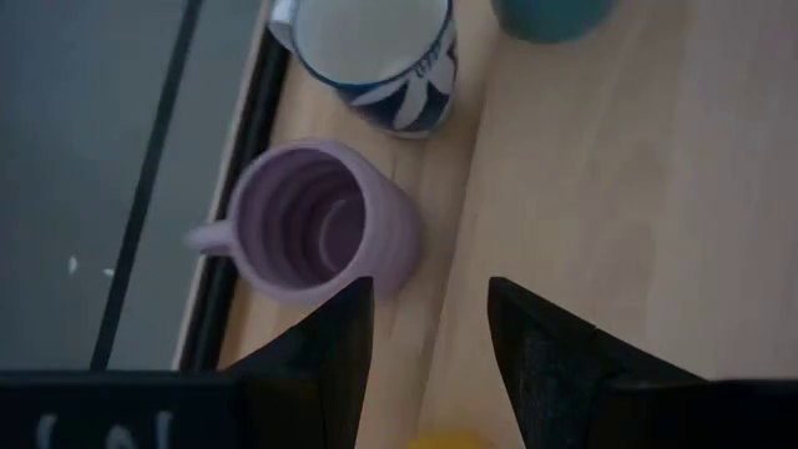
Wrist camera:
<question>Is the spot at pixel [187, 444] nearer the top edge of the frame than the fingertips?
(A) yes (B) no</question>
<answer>(B) no</answer>
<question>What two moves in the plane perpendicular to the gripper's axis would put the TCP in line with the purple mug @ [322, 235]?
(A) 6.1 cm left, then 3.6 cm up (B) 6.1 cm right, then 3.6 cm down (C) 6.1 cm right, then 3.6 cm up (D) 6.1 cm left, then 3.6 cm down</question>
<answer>(D) 6.1 cm left, then 3.6 cm down</answer>
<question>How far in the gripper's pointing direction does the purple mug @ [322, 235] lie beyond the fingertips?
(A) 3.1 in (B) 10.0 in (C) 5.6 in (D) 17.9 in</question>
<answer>(C) 5.6 in</answer>
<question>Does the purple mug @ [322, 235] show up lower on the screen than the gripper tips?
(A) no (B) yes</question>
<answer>(A) no</answer>
